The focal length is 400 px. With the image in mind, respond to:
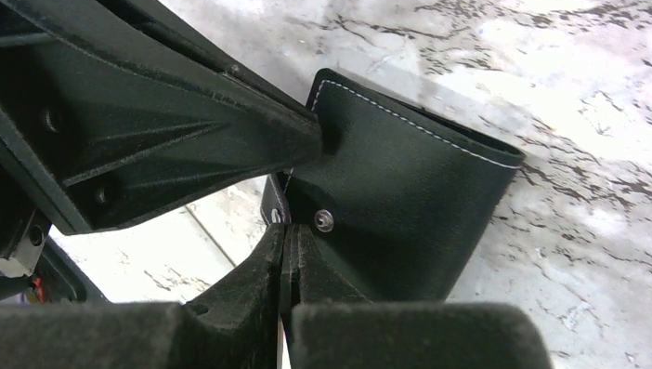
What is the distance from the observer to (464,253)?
0.137 metres

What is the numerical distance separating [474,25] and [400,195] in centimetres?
5.9

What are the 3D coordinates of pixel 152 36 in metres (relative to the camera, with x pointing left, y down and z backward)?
(0.049, -0.041, -0.110)

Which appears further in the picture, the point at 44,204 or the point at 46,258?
the point at 46,258

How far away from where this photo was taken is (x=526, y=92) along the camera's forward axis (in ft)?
0.415

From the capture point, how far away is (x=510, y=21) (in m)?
0.124

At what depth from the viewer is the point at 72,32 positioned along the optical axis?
0.085 metres

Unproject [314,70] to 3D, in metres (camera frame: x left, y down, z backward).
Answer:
(0.005, -0.047, -0.165)

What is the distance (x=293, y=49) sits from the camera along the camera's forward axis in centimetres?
16.9

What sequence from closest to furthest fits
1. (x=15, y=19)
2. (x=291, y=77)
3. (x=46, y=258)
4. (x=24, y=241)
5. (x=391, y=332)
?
(x=391, y=332)
(x=15, y=19)
(x=24, y=241)
(x=291, y=77)
(x=46, y=258)

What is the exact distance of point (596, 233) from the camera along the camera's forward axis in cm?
12.6

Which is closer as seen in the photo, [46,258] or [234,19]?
[234,19]

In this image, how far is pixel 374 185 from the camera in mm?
144

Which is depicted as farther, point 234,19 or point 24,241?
point 234,19

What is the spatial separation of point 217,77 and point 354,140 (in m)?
0.054

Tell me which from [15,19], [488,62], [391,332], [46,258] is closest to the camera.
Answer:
[391,332]

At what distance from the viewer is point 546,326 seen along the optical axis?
0.463 ft

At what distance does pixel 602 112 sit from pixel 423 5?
64mm

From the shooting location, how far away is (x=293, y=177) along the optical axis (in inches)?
6.31

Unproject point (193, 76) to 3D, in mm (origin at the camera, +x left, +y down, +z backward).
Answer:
(36, -30, -108)

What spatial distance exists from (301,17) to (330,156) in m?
0.060

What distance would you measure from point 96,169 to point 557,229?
0.143 m

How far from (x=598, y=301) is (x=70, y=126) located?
0.169m
